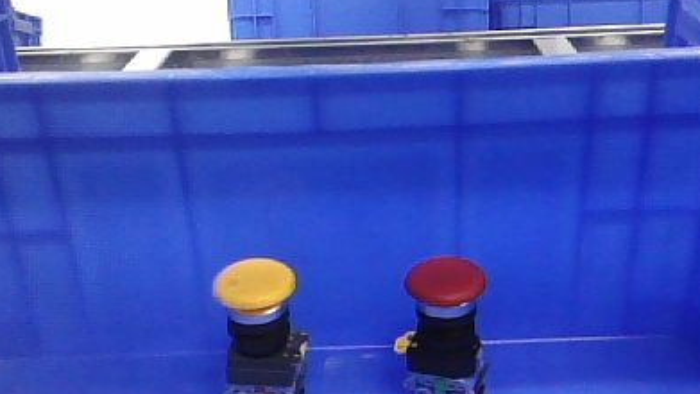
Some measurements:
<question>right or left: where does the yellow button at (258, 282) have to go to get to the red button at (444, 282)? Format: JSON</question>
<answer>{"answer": "right"}</answer>
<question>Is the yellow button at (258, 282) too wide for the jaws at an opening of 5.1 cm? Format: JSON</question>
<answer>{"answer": false}</answer>
